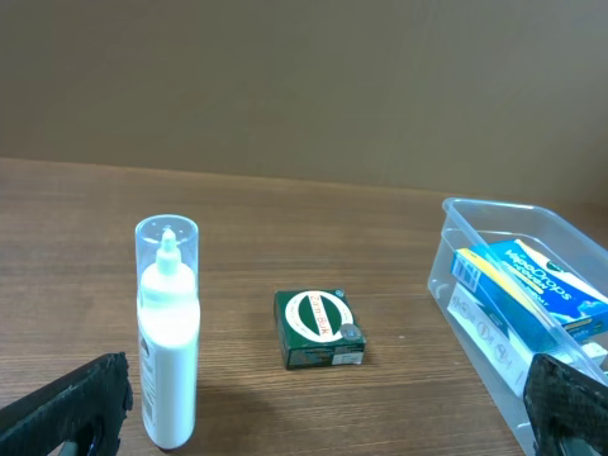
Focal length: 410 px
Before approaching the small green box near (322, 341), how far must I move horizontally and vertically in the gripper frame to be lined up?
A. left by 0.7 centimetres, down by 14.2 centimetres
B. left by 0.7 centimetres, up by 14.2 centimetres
A

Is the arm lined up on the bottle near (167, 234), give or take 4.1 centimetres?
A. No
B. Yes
A

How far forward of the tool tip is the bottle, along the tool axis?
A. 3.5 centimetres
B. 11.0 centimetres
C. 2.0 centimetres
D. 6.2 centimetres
B

